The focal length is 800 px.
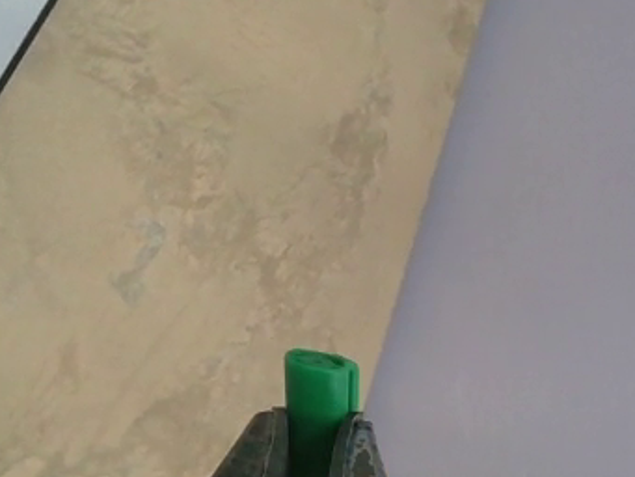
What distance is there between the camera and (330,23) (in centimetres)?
62.0

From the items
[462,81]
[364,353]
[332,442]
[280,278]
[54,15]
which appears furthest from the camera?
[462,81]

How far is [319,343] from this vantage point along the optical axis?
709 mm

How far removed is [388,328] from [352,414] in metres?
0.674

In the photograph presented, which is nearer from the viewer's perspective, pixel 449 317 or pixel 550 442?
pixel 550 442

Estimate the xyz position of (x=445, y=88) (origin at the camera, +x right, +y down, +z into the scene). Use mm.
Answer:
(127, -145, 789)

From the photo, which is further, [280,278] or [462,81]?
[462,81]

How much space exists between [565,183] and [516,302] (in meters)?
0.122

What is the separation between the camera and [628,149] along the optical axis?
2.392 feet

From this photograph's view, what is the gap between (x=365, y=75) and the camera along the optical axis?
0.676 meters

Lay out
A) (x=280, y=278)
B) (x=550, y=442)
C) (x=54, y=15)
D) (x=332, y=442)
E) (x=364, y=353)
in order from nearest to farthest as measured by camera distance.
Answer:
1. (x=332, y=442)
2. (x=54, y=15)
3. (x=280, y=278)
4. (x=550, y=442)
5. (x=364, y=353)

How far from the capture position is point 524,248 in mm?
763

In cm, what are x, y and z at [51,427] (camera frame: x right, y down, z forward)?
(-16.1, 11.5, 48.5)

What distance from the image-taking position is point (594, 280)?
720 mm

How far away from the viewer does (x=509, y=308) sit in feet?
2.485

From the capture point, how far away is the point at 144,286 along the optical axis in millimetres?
523

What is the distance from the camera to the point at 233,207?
0.577 metres

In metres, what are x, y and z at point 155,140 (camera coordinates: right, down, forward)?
(-0.099, -0.059, 0.506)

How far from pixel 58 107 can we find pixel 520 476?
51.6 cm

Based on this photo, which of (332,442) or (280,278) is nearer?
(332,442)

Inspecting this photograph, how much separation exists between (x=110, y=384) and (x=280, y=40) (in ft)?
0.868

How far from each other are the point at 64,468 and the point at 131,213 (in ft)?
0.544

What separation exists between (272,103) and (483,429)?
37.3cm
